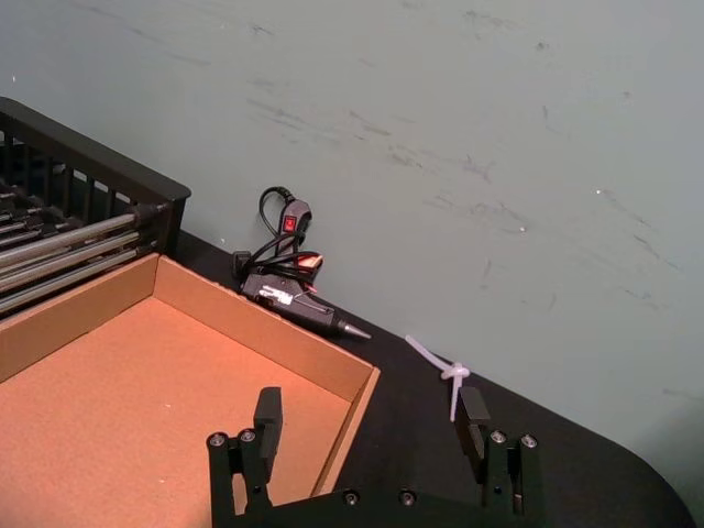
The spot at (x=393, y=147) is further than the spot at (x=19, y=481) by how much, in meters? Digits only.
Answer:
0.161
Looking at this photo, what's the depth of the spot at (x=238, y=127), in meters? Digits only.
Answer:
0.410
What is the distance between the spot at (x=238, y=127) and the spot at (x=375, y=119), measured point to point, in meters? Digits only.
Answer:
0.136
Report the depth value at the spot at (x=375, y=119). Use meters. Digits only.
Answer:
0.367
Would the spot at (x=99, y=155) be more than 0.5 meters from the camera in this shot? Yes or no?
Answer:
No.
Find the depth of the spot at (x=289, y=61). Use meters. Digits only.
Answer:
0.373
